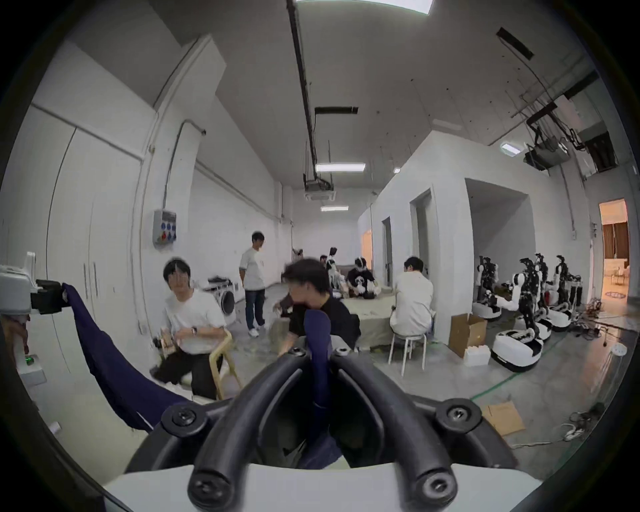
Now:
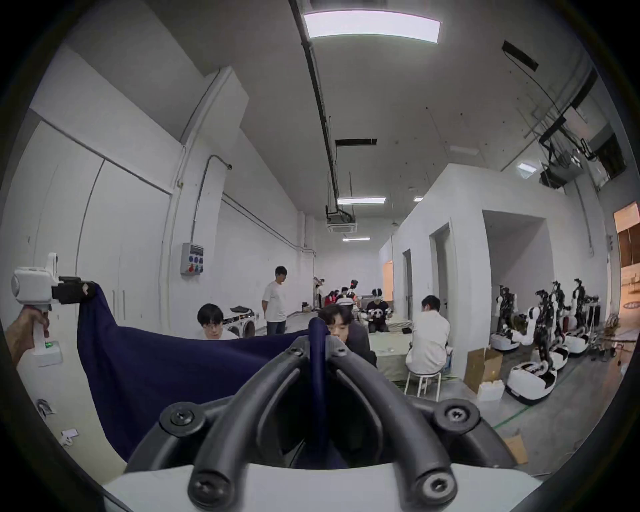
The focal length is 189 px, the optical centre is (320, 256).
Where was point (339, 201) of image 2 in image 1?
[317, 168]
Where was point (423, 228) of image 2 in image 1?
[403, 196]
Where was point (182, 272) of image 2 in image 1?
[154, 240]
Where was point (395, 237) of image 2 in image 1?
[374, 206]
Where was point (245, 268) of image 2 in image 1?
[221, 239]
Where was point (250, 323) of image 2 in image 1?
[229, 293]
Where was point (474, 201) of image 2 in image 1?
[457, 169]
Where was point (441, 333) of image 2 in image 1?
[425, 294]
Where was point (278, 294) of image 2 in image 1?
[256, 261]
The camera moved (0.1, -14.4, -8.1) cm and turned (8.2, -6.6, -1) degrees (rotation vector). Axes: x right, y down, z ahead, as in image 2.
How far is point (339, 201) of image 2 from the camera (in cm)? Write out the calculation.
Same point in image 1: (317, 168)
Lens distortion: too large to triangulate
Depth by eye ≈ 468.9 cm
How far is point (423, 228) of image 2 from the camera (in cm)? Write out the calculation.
Same point in image 1: (403, 196)
Lens distortion: too large to triangulate
Depth by eye ≈ 350.5 cm
